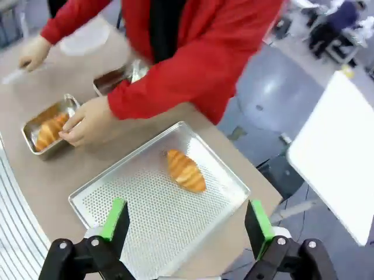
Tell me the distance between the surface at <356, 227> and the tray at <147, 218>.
84 centimetres
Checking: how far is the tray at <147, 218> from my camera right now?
50 centimetres
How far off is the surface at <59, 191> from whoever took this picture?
47 centimetres
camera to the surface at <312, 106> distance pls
242 centimetres
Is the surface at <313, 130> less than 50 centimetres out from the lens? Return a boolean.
false
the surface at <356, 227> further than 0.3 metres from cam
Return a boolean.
true
